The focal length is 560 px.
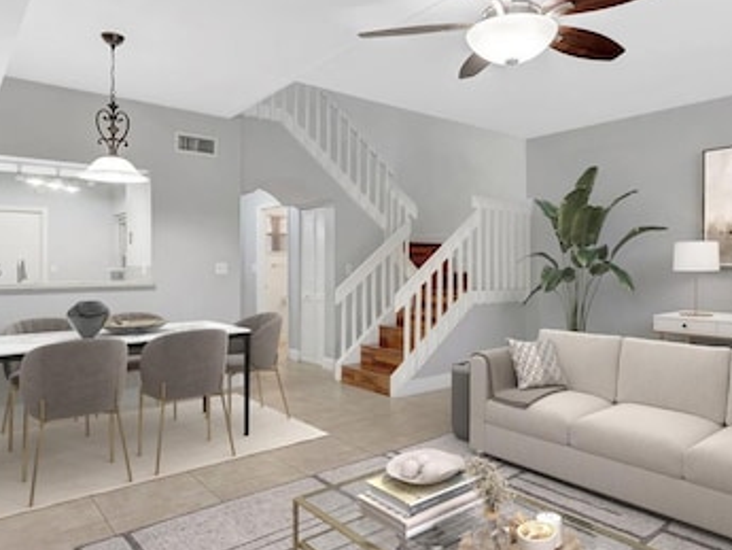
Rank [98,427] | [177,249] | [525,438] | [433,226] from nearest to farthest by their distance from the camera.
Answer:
[525,438]
[98,427]
[177,249]
[433,226]

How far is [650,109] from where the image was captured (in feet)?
16.8

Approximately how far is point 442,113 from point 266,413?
130 inches

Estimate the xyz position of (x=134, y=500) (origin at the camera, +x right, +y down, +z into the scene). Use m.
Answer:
(-1.18, 1.16, 3.00)

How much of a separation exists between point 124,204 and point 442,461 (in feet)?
12.7

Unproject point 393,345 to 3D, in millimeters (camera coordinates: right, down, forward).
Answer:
(308, 723, 5767)

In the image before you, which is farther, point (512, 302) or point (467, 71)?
point (512, 302)

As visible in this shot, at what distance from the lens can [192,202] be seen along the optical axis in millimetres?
5167

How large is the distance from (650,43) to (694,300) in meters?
2.42

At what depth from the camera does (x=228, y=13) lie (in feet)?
10.4

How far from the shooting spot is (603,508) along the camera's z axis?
105 inches

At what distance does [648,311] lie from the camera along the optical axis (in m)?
5.21

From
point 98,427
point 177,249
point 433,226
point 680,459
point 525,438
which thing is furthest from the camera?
point 433,226

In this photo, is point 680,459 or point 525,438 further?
point 525,438

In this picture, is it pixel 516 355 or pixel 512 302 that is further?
pixel 512 302

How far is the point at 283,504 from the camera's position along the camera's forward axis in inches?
112

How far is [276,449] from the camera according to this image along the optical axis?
371cm

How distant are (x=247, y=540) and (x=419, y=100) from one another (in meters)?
3.98

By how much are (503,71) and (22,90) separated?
3.67 metres

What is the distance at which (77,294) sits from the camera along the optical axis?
183 inches

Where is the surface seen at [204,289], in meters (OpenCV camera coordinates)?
(-1.45, 0.14, 5.25)

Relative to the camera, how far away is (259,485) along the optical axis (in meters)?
3.13

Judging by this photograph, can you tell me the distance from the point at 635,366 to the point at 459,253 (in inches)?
104
